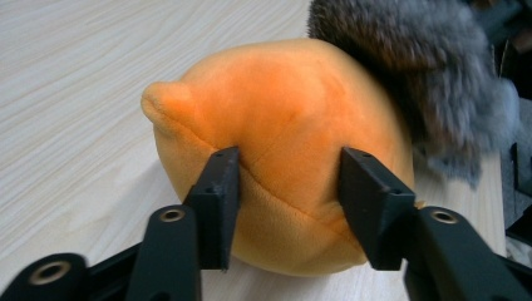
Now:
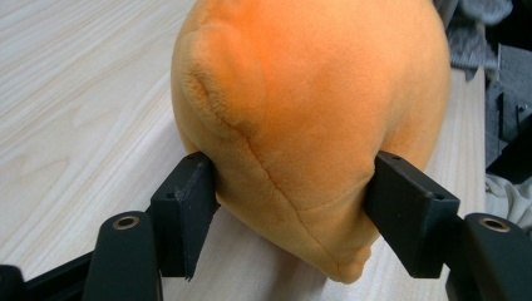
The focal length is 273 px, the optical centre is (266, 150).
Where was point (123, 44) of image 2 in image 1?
hidden
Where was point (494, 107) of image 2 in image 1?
[508, 157]
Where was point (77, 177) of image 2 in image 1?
[116, 237]
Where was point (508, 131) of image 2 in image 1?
[524, 182]
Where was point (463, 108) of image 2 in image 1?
[481, 179]
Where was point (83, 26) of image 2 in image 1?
[128, 89]
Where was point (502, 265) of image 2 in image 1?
on the gripper
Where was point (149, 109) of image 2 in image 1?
hidden
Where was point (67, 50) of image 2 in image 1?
[113, 111]
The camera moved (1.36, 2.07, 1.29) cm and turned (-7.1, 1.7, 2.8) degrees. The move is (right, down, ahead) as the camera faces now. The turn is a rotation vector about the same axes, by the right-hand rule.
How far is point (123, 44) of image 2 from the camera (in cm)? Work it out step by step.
Match in image 1: hidden, so can't triangulate
Estimated depth ≈ 20.8 cm
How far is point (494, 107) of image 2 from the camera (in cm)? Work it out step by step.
Match in image 1: (508, 157)
Lens distortion: small
With the camera's turn undone = (508, 157) rotated by (7.1, -1.7, -2.8) degrees = (495, 112)
Parallax in y = 112 − 107 = 5 px, too small to triangulate
Estimated depth ≈ 117.2 cm
